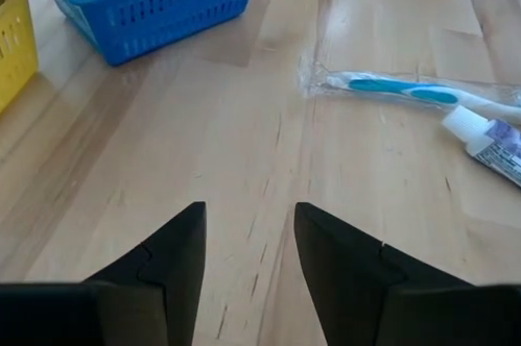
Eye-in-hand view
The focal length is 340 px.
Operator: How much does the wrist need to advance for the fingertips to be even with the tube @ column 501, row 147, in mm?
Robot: 86 millimeters ahead.
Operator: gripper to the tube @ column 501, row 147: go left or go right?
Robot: Going by the photo, right.
